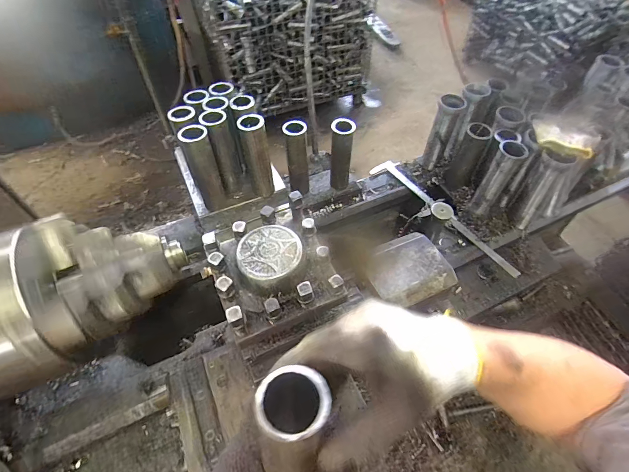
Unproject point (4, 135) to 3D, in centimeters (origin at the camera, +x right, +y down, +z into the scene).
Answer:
(-179.5, -59.2, 210.4)

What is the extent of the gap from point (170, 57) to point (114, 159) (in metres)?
0.679

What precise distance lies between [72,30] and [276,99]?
1.186m

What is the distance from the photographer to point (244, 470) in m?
0.264

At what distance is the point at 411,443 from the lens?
49.04 inches

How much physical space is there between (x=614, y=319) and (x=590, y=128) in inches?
29.63

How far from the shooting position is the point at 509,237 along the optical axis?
0.741 meters

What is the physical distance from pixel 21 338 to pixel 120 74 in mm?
2299

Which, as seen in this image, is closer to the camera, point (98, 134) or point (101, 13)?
point (101, 13)

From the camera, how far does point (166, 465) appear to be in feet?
1.944

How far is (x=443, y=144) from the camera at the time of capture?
0.784m

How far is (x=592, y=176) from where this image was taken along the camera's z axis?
762 millimetres

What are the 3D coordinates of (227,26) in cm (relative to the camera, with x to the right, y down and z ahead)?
(-42.6, -104.9, 172.7)

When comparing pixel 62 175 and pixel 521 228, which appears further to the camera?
pixel 62 175

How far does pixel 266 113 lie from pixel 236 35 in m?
0.479

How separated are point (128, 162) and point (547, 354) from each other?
2.259 meters

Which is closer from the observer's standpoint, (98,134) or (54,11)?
(54,11)

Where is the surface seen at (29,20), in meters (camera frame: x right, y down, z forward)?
(-1.514, -1.157, 1.905)

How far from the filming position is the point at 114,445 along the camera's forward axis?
59.7 centimetres

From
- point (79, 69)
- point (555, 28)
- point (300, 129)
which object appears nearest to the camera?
point (300, 129)

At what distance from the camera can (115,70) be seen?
219.3 cm

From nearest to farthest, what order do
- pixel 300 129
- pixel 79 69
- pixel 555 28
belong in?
pixel 300 129, pixel 555 28, pixel 79 69

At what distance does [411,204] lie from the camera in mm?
909
